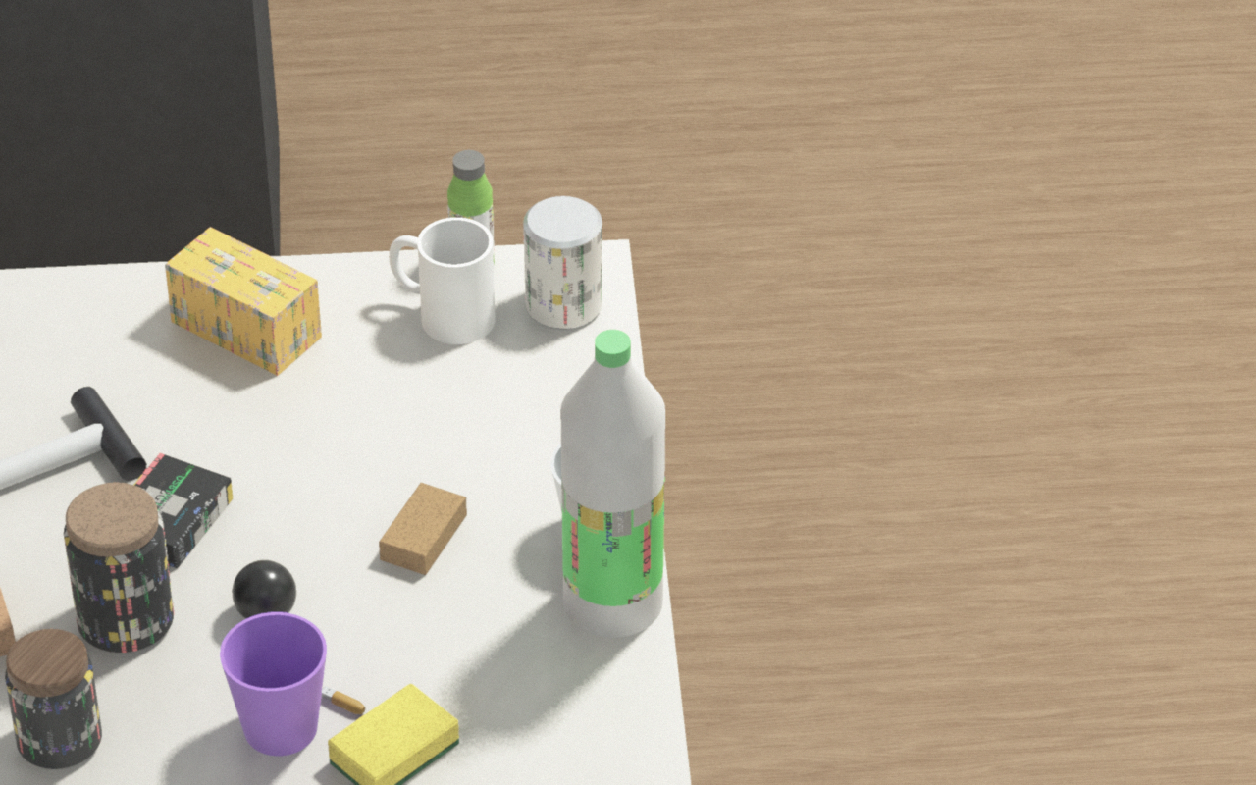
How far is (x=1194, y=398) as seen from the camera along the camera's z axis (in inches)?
186.57

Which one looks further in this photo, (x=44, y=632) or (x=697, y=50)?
(x=697, y=50)

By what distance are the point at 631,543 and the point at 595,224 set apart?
425mm

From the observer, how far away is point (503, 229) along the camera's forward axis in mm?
4984

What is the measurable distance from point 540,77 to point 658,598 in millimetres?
2154

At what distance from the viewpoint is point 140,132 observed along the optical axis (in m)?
4.598

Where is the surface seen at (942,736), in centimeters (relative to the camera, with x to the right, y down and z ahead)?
(37.4, 40.9, 431.3)

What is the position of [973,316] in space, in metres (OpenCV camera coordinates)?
(0.463, -0.102, 4.855)

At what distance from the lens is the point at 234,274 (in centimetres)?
340.9

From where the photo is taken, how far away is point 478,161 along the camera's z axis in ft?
11.298

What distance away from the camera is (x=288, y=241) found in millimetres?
4964

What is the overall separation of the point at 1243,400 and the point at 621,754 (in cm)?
187.1

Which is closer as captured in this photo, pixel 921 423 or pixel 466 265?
pixel 466 265

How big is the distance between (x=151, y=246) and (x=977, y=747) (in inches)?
50.23

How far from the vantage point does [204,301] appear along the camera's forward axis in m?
3.416

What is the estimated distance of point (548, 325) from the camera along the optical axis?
3459mm

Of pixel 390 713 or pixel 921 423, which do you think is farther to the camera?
pixel 921 423
